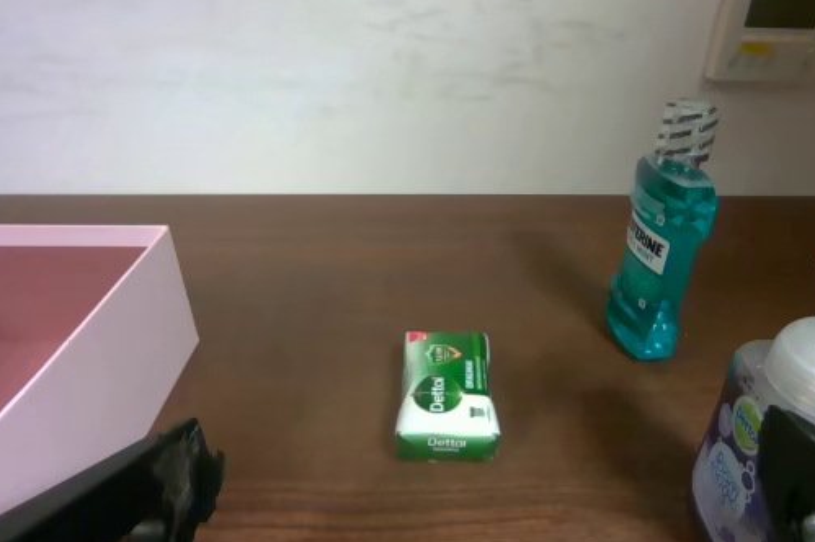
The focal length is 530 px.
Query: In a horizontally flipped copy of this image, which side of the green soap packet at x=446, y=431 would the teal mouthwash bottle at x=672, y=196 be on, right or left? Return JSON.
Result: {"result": "left"}
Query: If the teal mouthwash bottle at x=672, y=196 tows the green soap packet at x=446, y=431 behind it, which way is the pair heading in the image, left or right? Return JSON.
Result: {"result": "right"}
